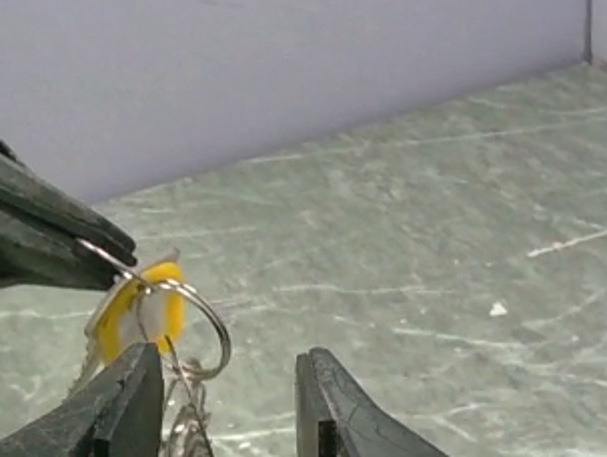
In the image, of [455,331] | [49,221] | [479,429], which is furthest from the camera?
[455,331]

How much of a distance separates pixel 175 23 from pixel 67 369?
343mm

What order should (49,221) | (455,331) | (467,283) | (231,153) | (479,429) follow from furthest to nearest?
(231,153)
(467,283)
(455,331)
(479,429)
(49,221)

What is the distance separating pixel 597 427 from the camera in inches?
16.81

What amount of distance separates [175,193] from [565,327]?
1.282 feet

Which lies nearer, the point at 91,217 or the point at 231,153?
the point at 91,217

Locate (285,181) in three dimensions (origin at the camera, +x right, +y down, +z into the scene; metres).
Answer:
(-0.017, -0.043, 0.729)

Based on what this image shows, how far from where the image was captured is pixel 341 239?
0.627 m

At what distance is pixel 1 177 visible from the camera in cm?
14.7

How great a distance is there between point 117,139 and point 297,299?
291 millimetres

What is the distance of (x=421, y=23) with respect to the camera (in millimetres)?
801

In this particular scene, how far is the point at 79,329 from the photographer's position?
58.2cm

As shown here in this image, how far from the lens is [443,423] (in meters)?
0.447

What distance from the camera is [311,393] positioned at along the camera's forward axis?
0.114 metres

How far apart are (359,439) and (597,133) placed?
669 millimetres

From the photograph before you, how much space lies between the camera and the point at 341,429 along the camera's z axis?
9.6 cm

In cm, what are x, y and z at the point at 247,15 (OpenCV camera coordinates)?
(-5.3, -19.8, 74.2)

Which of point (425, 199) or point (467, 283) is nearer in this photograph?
point (467, 283)

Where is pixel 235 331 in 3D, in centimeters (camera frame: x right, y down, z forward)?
(-4.8, 7.3, 55.1)

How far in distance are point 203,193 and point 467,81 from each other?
1.029 ft

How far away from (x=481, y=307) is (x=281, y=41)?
1.177ft

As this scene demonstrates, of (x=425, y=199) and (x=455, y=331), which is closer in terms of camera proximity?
(x=455, y=331)

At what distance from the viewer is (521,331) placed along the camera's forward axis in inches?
19.72
